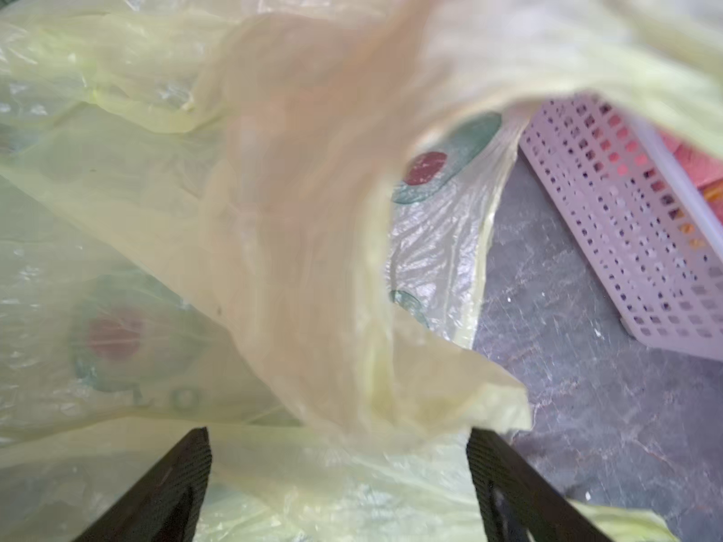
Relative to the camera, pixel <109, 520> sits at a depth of 5.9 cm.
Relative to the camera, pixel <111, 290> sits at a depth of 17.6 cm.
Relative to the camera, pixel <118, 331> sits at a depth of 17.2 cm.
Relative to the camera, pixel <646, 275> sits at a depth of 26.1 cm.
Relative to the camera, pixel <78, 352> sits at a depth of 16.3 cm.
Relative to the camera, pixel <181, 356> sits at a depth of 18.0 cm.
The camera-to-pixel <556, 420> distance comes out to 25.7 cm.
